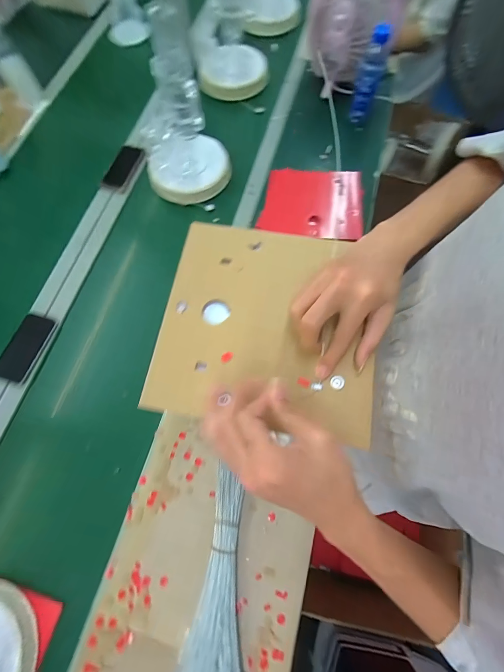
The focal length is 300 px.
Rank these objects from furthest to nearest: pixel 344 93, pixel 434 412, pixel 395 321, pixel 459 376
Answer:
pixel 344 93, pixel 395 321, pixel 434 412, pixel 459 376

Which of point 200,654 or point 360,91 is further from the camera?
point 360,91

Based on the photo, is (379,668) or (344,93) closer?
(379,668)

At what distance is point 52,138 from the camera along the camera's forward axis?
1020mm

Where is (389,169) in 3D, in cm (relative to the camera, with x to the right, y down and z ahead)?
(58.4, -70.6, 126.1)

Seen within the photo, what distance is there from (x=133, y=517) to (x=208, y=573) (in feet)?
0.54

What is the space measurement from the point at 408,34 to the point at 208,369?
1.27 m

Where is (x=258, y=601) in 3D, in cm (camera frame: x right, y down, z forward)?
(1.0, 44.7, 50.1)

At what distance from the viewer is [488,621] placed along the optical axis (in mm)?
206

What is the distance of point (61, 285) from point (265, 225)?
0.55 m

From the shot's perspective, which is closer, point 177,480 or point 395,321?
point 395,321

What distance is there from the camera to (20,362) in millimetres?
655

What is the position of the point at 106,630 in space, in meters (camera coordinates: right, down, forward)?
(-0.239, 0.485, 0.490)

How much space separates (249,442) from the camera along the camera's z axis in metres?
0.22

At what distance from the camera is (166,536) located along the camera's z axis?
0.53 m

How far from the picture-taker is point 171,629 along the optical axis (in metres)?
0.48

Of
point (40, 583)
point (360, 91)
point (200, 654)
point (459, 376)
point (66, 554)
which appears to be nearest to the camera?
point (459, 376)

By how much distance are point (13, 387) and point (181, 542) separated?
1.573 feet

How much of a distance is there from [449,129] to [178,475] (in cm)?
147.8

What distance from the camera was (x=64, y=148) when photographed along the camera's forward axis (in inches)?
41.76

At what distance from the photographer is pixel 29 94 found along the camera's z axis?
957 mm

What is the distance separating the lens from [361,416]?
0.914ft

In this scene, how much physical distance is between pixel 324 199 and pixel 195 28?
0.72 meters
